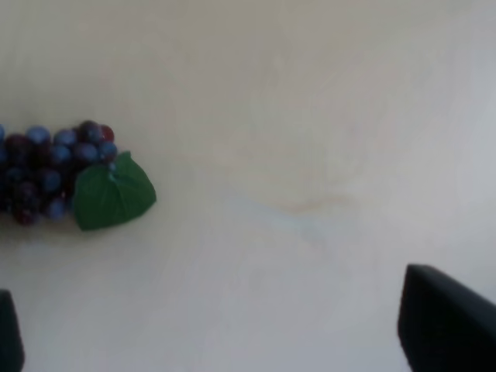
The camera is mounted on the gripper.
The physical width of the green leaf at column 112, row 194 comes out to 6.4 centimetres.
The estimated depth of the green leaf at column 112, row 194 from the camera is 36.2 centimetres.
